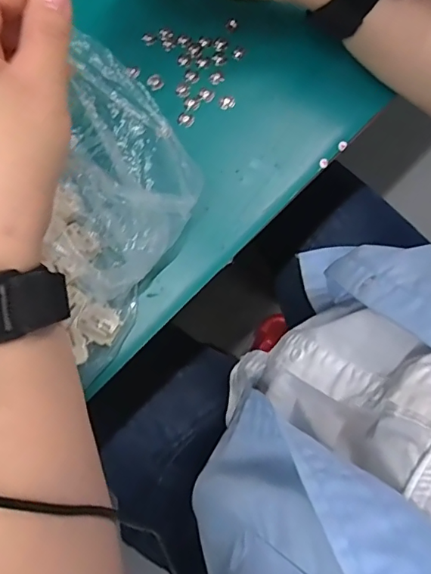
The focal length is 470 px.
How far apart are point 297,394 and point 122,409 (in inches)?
8.43

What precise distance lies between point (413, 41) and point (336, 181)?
292 mm

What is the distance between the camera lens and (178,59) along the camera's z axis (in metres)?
0.30

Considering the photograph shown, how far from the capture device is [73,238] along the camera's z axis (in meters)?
0.27

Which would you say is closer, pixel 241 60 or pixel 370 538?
pixel 370 538

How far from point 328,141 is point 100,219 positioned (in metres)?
0.16

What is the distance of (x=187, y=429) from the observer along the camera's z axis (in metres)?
0.49

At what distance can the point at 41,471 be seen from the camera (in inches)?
7.63

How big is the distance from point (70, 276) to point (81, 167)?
0.219 feet

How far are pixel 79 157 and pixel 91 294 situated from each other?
8.4 centimetres

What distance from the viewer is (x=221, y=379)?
1.765 feet

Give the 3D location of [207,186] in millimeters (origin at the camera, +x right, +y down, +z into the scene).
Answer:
(-6, -65, 296)

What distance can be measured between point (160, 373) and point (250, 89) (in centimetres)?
31.4

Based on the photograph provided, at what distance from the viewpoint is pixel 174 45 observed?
30.3cm

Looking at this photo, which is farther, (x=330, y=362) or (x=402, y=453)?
(x=330, y=362)

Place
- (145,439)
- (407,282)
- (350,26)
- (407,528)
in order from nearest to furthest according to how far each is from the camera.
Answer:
(407,528) < (350,26) < (407,282) < (145,439)

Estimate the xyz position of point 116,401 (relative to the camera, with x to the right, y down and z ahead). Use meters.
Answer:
(-0.100, 0.109, 0.485)

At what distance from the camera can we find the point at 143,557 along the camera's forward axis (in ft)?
1.67

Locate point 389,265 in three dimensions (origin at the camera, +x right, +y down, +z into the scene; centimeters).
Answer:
(11.6, -1.7, 32.8)

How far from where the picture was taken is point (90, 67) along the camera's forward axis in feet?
0.89

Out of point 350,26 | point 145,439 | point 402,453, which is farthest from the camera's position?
point 145,439

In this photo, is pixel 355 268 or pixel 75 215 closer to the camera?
pixel 75 215

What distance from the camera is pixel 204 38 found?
0.31m
